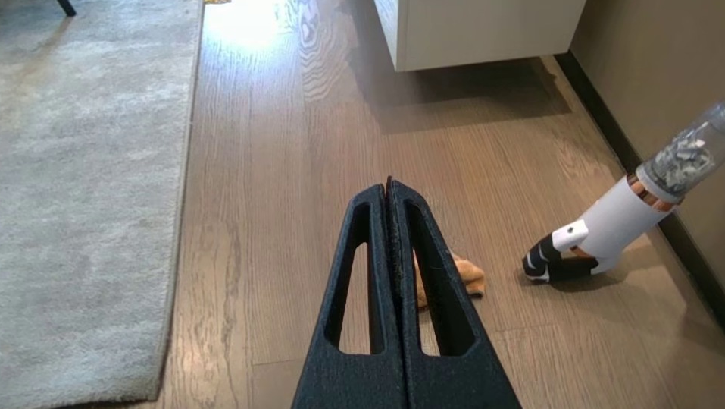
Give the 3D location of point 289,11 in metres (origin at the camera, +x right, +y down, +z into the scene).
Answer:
(-0.214, -0.551, 1.397)

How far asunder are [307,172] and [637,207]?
23.67 inches

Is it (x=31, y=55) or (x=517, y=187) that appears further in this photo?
(x=31, y=55)

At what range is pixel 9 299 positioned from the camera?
2.750 ft

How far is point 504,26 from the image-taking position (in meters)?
1.00

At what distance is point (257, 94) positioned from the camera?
1176 mm

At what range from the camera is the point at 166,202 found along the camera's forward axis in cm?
96.7

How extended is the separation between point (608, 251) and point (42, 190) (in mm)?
1089

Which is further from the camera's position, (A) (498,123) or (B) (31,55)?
(B) (31,55)

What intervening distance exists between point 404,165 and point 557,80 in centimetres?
47.1

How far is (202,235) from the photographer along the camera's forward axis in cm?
92.4

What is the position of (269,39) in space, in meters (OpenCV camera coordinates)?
(-0.255, -0.446, 1.314)

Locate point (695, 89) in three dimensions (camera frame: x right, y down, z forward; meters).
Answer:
(0.548, -0.189, 0.820)

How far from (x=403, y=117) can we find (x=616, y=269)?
0.54 meters

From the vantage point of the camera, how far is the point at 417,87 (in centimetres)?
118.6

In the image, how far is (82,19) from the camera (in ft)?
4.55

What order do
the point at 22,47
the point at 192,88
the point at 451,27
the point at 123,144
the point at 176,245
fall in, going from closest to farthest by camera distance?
1. the point at 176,245
2. the point at 451,27
3. the point at 123,144
4. the point at 192,88
5. the point at 22,47

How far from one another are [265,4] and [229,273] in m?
0.90

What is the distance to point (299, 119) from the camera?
44.00 inches

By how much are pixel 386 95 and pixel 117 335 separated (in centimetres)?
76.7

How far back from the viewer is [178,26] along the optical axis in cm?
135.6

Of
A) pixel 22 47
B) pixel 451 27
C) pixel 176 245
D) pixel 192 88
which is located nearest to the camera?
pixel 176 245

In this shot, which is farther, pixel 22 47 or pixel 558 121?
pixel 22 47
